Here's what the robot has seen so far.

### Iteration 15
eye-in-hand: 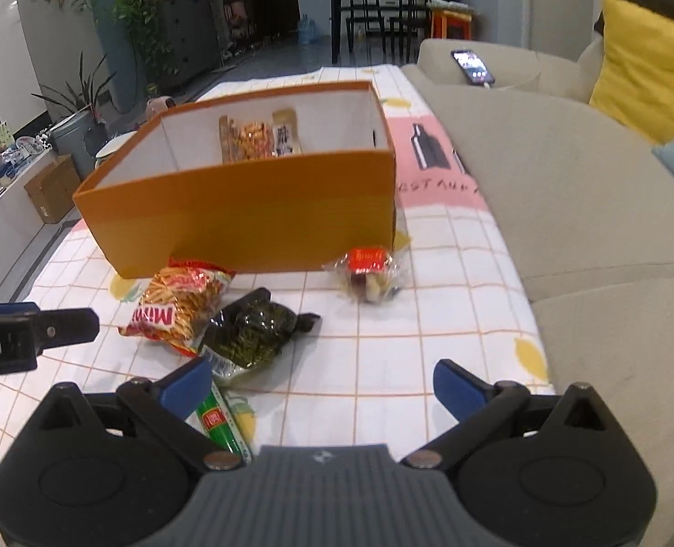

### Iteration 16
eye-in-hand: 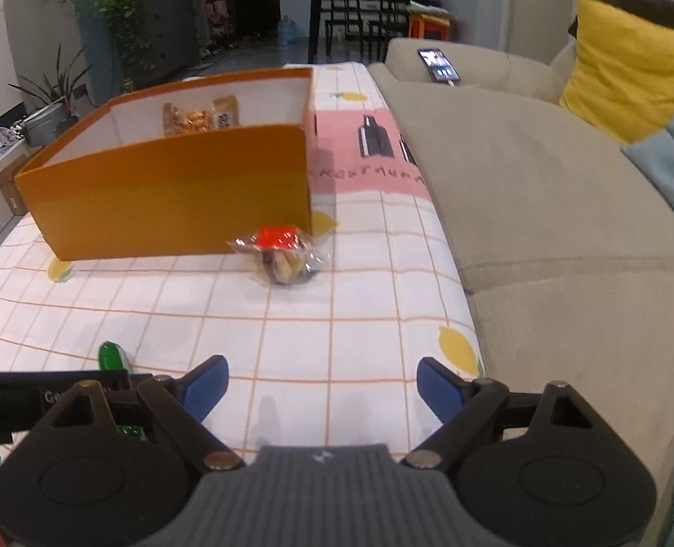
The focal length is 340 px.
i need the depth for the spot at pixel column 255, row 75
about 0.363 m
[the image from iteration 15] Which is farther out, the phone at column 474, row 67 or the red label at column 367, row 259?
the phone
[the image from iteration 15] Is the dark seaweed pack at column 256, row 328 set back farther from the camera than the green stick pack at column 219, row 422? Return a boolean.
true
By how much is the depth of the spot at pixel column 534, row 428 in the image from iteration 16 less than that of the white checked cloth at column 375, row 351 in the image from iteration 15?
0.188 m
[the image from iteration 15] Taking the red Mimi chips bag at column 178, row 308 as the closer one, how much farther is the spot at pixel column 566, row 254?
about 0.083 m
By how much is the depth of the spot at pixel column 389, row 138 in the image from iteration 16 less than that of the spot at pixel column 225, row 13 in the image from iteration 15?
3.271 m
